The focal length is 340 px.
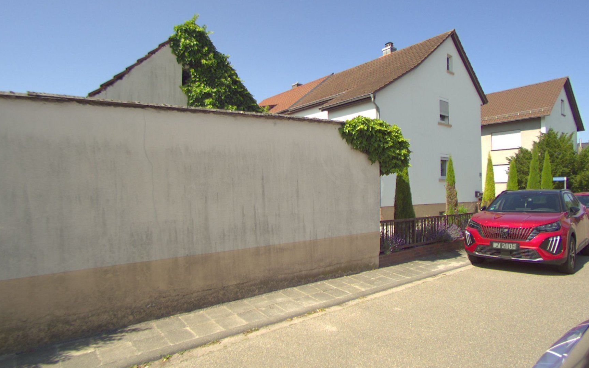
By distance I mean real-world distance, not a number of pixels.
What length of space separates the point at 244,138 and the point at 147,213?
5.41 feet

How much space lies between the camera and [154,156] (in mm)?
4002

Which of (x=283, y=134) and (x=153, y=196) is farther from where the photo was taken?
(x=283, y=134)

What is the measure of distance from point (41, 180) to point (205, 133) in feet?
6.10

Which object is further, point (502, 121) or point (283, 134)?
point (502, 121)

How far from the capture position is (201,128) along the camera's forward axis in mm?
4423

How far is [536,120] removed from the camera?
27774 millimetres

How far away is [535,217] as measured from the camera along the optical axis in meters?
6.36

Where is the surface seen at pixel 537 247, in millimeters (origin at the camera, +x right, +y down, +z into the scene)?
(4284, 1086, 6124)

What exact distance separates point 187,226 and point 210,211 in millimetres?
370

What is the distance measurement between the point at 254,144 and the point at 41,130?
8.32 feet

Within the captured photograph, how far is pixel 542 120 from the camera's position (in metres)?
27.4

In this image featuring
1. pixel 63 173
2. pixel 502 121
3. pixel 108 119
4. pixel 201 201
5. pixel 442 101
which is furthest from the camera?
pixel 502 121

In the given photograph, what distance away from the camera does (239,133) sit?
187 inches

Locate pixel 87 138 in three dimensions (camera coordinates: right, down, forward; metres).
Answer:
(-2.23, -0.47, 3.57)

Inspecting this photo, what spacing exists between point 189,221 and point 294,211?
1.70 meters

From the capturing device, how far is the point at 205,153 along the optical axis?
4444 millimetres

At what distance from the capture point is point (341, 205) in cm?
604

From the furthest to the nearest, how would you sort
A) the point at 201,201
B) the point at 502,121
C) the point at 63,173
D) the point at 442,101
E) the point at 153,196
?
the point at 502,121, the point at 442,101, the point at 201,201, the point at 153,196, the point at 63,173

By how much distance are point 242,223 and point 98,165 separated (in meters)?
1.94

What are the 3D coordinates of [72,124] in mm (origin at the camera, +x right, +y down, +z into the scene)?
(-2339, -602, 3499)

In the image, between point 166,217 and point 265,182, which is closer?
point 166,217

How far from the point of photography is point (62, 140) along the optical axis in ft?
11.3
